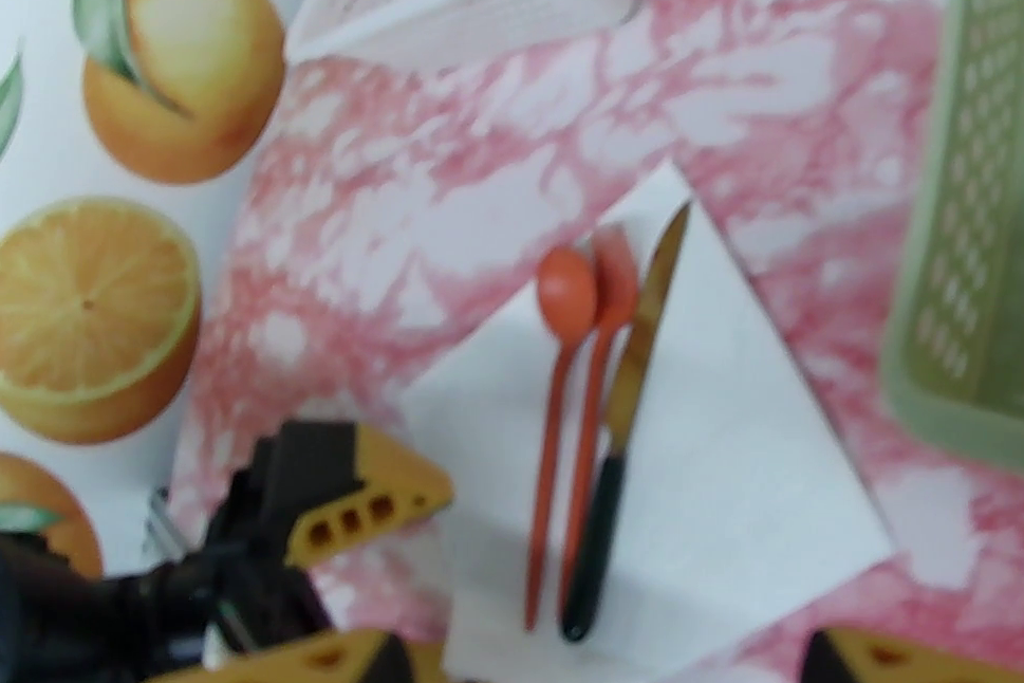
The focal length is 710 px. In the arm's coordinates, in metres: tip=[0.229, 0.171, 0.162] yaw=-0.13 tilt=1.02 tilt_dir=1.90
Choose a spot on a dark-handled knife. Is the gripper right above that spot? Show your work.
Dark-handled knife: pixel (622, 403)
Where the gripper would land: (896, 613)
Gap right in the image: about -0.107 m
Gap up in the image: about 0.094 m
Image right, in the arm's axes = (cos(yaw), sin(yaw)) = (cos(-0.13), sin(-0.13)) = (0.992, -0.130)
Image up, in the arm's axes = (-sin(yaw), cos(yaw)) = (0.130, 0.992)
Move = gap right * image right + gap up * image up = -0.107 * (0.992, -0.130) + 0.094 * (0.130, 0.992) = (-0.094, 0.107) m
Goal = tip + move = (0.229, 0.171) + (-0.094, 0.107) = (0.135, 0.278) m
Distance to move = sqrt((-0.094)^2 + 0.107^2) = 0.142 m
Lined up (within 0.02 m)? 0.142 >= 0.02, so no
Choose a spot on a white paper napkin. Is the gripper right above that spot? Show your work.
White paper napkin: pixel (749, 516)
Where the gripper would land: (896, 613)
Gap right in the image: about -0.054 m
Gap up in the image: about 0.041 m
Image right, in the arm's axes = (cos(yaw), sin(yaw)) = (cos(-0.13), sin(-0.13)) = (0.992, -0.130)
Image up, in the arm's axes = (-sin(yaw), cos(yaw)) = (0.130, 0.992)
Move = gap right * image right + gap up * image up = -0.054 * (0.992, -0.130) + 0.041 * (0.130, 0.992) = (-0.048, 0.048) m
Goal = tip + move = (0.229, 0.171) + (-0.048, 0.048) = (0.181, 0.219) m
Distance to move = sqrt((-0.048)^2 + 0.048^2) = 0.068 m
Lined up (within 0.02 m)? 0.068 >= 0.02, so no
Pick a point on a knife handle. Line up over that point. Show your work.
Knife handle: pixel (594, 550)
Where the gripper would land: (896, 613)
Gap right in the image: about -0.121 m
Gap up in the image: about 0.033 m
Image right, in the arm's axes = (cos(yaw), sin(yaw)) = (cos(-0.13), sin(-0.13)) = (0.992, -0.130)
Image up, in the arm's axes = (-sin(yaw), cos(yaw)) = (0.130, 0.992)
Move = gap right * image right + gap up * image up = -0.121 * (0.992, -0.130) + 0.033 * (0.130, 0.992) = (-0.116, 0.048) m
Goal = tip + move = (0.229, 0.171) + (-0.116, 0.048) = (0.113, 0.219) m
Distance to move = sqrt((-0.116)^2 + 0.048^2) = 0.126 m
Lined up before moving (within 0.02 m)? 0.126 >= 0.02, so no
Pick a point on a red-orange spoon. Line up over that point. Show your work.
Red-orange spoon: pixel (566, 279)
Where the gripper would land: (896, 613)
Gap right in the image: about -0.122 m
Gap up in the image: about 0.149 m
Image right, in the arm's axes = (cos(yaw), sin(yaw)) = (cos(-0.13), sin(-0.13)) = (0.992, -0.130)
Image up, in the arm's axes = (-sin(yaw), cos(yaw)) = (0.130, 0.992)
Move = gap right * image right + gap up * image up = -0.122 * (0.992, -0.130) + 0.149 * (0.130, 0.992) = (-0.102, 0.164) m
Goal = tip + move = (0.229, 0.171) + (-0.102, 0.164) = (0.127, 0.335) m
Distance to move = sqrt((-0.102)^2 + 0.164^2) = 0.193 m
Lined up before moving (within 0.02 m)? 0.193 >= 0.02, so no
